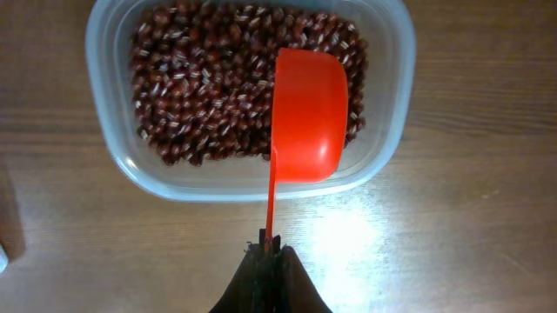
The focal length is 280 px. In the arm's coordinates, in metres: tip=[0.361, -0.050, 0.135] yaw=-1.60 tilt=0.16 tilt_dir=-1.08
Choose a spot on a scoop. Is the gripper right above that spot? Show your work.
Scoop: pixel (310, 96)
Where the gripper would land: (255, 157)
Gap right in the picture ≈ 0.015 m
Gap up in the picture ≈ 0.051 m
Picture right, in the arm's axes = (cos(yaw), sin(yaw)) = (cos(-1.60), sin(-1.60)) = (-0.029, -1.000)
Picture up, in the arm's axes = (-sin(yaw), cos(yaw)) = (1.000, -0.029)
Move = gap right · picture right + gap up · picture up = 0.015 · (-0.029, -1.000) + 0.051 · (1.000, -0.029) = (0.051, -0.016) m
Target = tip + move = (0.361, -0.050) + (0.051, -0.016) = (0.412, -0.066) m
Length of the move = √(0.051² + (-0.016)²) = 0.053 m
Lined up (within 0.02 m)? 0.053 ≥ 0.02, so no
